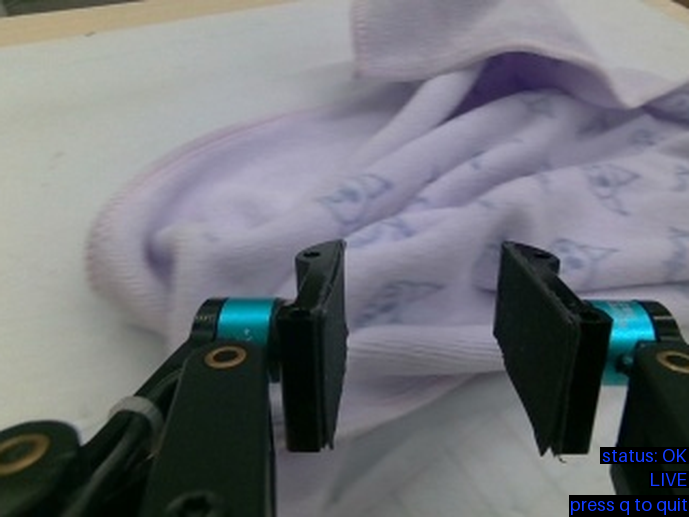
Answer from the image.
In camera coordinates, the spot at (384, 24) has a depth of 20.2 centimetres.
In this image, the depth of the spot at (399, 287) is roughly 12.6 centimetres.
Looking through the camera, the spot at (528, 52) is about 19.2 centimetres away.
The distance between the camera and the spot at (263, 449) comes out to 5.4 centimetres.
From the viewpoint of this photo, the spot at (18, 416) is 12.8 centimetres away.
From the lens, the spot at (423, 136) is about 18.4 centimetres away.
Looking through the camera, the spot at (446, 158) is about 17.7 centimetres away.
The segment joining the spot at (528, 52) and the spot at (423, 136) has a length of 6.1 centimetres.
